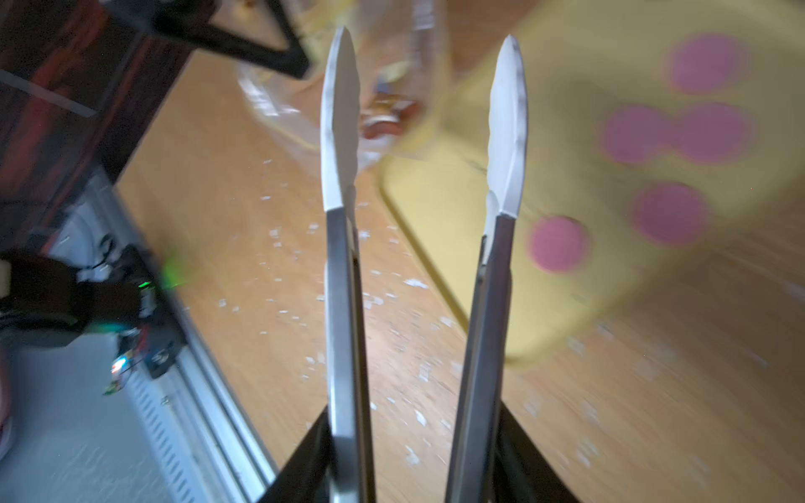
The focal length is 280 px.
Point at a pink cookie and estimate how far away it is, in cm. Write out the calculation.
Position in the image: (560, 242)
Endpoints: (558, 216), (558, 272)
Apparent size = 272 - 216 = 56 px
Real size: about 4.2 cm
Depth = focal length * real size / apparent size = 280 * 4.2 / 56 = 21.0 cm
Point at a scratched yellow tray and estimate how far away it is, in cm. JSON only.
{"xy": [596, 47], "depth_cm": 23.8}
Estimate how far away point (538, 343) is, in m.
0.218
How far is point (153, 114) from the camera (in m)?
0.487
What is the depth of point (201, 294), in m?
0.371
